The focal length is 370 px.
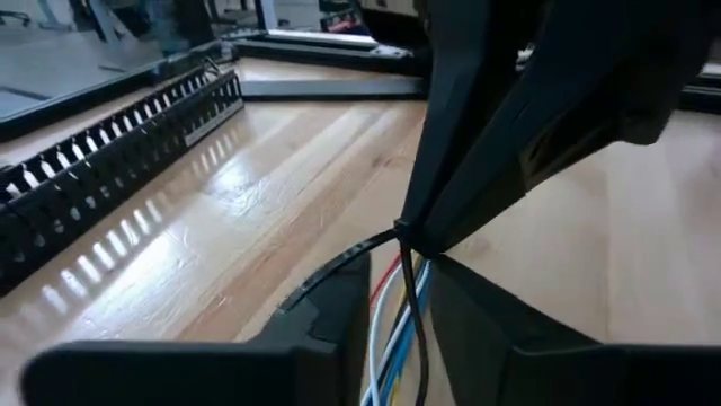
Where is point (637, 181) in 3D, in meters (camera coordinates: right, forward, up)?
(0.228, 0.300, 0.020)

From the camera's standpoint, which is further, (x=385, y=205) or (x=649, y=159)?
(x=649, y=159)

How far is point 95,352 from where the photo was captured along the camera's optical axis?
0.035 meters

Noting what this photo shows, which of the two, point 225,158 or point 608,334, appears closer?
point 608,334

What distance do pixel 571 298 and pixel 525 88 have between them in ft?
0.538

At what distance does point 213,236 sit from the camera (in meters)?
0.266

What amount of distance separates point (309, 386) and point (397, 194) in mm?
263

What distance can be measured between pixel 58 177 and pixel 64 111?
0.271 meters

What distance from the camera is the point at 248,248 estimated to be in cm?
25.5

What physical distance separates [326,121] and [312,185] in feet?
0.421

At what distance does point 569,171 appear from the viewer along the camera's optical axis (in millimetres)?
314

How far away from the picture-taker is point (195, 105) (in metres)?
0.379

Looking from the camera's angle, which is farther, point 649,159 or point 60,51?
point 60,51

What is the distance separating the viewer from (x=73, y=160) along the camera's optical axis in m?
0.307

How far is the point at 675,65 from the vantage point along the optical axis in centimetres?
8.5

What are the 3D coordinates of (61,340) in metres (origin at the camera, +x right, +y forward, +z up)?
(-0.169, 0.202, -0.075)

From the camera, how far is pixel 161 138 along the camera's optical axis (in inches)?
13.37

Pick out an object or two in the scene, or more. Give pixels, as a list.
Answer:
- cables [393,327]
- thin black zip tie [337,265]
